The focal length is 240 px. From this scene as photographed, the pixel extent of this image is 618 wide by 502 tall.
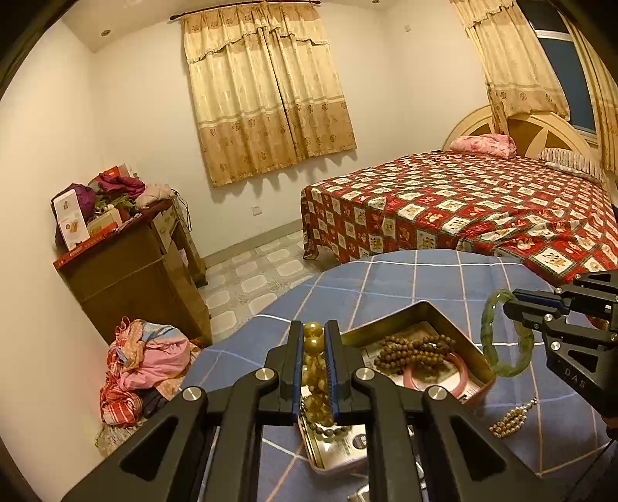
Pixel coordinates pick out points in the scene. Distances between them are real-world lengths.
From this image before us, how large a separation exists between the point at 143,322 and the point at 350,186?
1.234 metres

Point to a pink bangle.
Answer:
(440, 375)

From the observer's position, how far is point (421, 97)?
81.08 inches

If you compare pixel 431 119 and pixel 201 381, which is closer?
pixel 201 381

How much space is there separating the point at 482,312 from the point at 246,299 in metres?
1.449

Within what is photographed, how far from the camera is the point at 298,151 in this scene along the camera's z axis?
6.758 feet

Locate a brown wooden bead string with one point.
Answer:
[413, 348]

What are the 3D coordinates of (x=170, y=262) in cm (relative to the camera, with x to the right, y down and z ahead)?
(-68.4, -1.7, 101.0)

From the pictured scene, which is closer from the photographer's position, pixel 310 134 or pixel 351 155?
pixel 310 134

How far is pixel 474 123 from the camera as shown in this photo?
5.396ft

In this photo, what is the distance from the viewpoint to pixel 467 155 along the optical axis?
5.057 feet

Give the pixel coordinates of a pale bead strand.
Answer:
(510,417)

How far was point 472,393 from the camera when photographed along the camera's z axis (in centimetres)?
18.8

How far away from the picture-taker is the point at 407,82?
209.1 cm

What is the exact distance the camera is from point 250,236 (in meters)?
2.268

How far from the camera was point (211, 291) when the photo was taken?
1754 mm

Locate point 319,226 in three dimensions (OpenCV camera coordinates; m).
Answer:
(0.045, -0.241, 1.443)

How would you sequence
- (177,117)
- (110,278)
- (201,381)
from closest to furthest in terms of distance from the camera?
(201,381)
(110,278)
(177,117)

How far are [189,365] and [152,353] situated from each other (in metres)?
0.182

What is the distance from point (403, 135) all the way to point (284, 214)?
5.946 feet
